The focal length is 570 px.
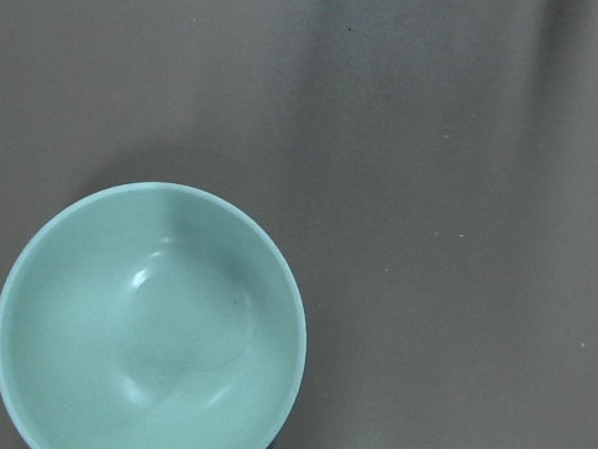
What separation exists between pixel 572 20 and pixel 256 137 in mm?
183

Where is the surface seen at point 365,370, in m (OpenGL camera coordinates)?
(0.034, -0.075, -0.299)

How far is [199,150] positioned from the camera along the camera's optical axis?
30.4 centimetres

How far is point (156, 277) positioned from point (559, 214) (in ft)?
0.697

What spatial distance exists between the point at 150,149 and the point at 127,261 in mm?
61

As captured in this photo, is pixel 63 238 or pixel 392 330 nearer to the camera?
pixel 63 238

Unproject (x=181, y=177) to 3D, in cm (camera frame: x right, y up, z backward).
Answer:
(-6.3, 2.5, -30.3)

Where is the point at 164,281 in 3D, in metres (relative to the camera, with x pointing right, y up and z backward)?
(-0.069, -0.029, -0.294)

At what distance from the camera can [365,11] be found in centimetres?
30.7

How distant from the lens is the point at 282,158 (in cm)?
30.4

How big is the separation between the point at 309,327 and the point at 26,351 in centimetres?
13.5

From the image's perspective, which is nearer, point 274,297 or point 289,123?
point 274,297

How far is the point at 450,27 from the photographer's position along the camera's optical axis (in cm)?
30.6

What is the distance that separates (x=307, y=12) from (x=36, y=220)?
0.600ft

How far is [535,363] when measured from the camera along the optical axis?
0.979 feet

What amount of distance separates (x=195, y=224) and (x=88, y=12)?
0.448ft

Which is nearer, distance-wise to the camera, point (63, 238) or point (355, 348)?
point (63, 238)

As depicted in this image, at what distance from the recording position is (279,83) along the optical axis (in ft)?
1.001

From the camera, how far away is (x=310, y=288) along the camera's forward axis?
30.1 centimetres

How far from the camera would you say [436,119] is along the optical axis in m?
0.304

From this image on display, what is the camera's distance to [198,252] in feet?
0.957
